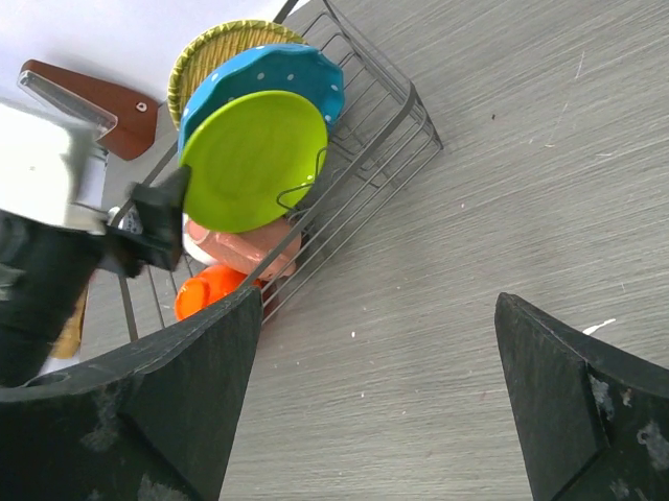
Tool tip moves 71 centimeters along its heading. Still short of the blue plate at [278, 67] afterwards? No.
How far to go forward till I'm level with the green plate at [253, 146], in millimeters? Around 245 millimeters.
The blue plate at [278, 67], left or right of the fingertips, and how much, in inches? Left 3.8 inches.
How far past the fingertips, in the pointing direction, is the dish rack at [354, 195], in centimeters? Around 29.6 centimeters.
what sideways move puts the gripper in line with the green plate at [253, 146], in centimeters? Left 11.4 centimeters.
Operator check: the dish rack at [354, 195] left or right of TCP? Left.
